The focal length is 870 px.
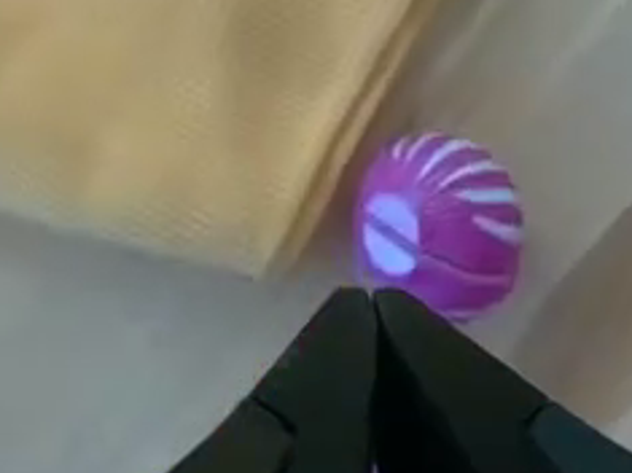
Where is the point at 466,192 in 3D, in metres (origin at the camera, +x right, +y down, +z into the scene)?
(0.042, -0.013, 0.244)

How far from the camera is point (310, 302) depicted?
0.274 meters

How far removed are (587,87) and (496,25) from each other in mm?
32

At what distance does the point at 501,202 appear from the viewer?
0.244 meters

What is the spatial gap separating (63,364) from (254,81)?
0.112 m

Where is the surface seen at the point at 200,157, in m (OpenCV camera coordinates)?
(-0.033, -0.023, 0.247)

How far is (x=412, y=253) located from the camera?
0.807 ft

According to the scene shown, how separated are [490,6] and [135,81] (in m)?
0.105

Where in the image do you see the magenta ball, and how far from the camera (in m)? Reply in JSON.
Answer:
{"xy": [439, 219], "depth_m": 0.244}

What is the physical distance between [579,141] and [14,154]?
163 millimetres

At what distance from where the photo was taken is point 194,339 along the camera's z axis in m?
0.278

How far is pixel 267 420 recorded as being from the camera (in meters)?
0.070

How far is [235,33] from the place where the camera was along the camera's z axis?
9.70 inches

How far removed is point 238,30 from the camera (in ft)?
0.808

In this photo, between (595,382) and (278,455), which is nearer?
(278,455)

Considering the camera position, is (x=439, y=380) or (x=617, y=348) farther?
(x=617, y=348)

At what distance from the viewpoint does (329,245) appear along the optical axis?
27.0 centimetres
